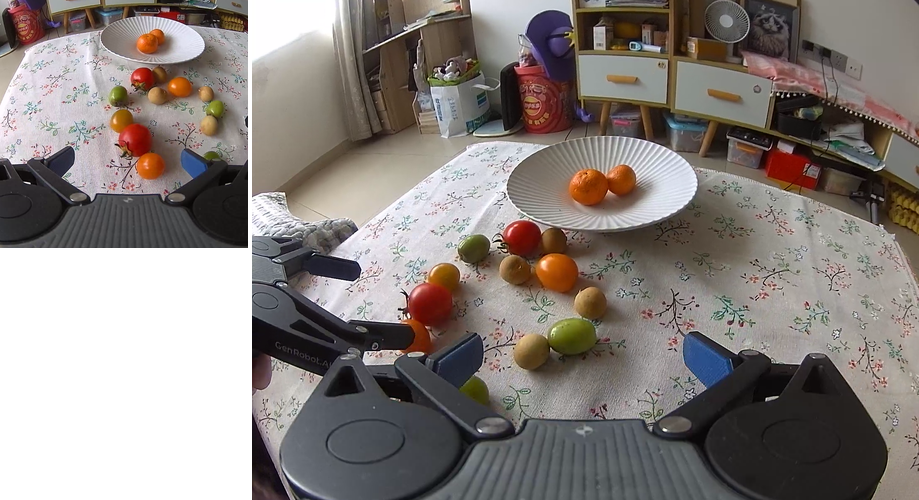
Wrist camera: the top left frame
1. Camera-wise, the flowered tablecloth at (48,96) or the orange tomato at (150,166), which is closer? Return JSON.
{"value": "orange tomato"}
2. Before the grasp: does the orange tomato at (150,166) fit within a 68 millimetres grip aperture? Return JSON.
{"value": true}
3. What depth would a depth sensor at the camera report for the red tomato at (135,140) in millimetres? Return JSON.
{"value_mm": 179}
